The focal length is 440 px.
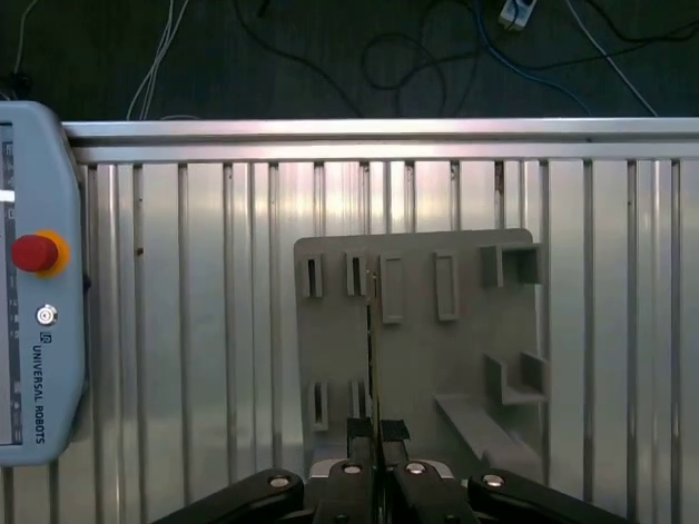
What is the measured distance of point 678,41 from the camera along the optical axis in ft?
4.173

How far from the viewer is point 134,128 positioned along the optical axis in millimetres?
380

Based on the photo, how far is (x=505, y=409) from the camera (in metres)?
0.381

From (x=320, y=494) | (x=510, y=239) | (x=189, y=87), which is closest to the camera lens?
(x=320, y=494)

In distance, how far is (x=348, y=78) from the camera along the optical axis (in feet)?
4.015

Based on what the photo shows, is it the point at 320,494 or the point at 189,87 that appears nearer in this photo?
the point at 320,494

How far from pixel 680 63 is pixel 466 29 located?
2.064 ft

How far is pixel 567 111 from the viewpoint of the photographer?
1254 mm

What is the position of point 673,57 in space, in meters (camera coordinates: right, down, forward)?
(0.932, -0.589, 1.271)

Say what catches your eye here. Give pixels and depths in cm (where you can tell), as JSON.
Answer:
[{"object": "ram", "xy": [372, 349]}, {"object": "ribbed aluminium table", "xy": [192, 327], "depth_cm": 38.4}, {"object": "teach pendant", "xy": [30, 285], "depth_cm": 34.6}, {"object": "grey tray", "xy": [459, 349], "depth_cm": 38.0}]

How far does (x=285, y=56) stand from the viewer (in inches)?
47.99

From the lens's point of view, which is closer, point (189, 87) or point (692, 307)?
point (692, 307)

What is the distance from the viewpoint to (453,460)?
1.252 feet

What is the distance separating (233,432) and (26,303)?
200 millimetres

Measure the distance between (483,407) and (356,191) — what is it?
0.218m

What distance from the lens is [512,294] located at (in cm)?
38.2

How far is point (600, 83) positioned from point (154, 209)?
4.361 feet

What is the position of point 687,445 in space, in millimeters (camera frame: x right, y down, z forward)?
(301, 164, 390)
